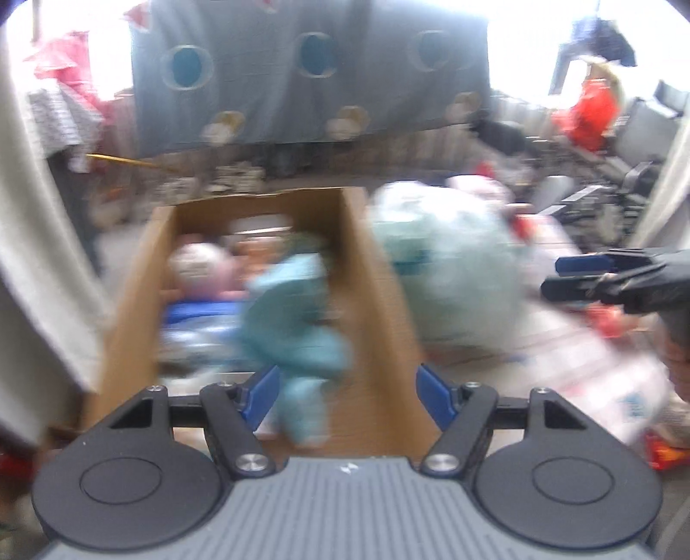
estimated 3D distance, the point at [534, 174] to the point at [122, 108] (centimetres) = 213.6
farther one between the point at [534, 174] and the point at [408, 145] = point at [408, 145]
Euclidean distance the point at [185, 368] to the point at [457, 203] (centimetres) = 36.8
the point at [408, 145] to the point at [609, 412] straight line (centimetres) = 160.8
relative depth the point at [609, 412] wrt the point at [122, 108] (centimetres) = -84.9
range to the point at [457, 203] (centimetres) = 35.6
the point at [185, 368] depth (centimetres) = 32.0
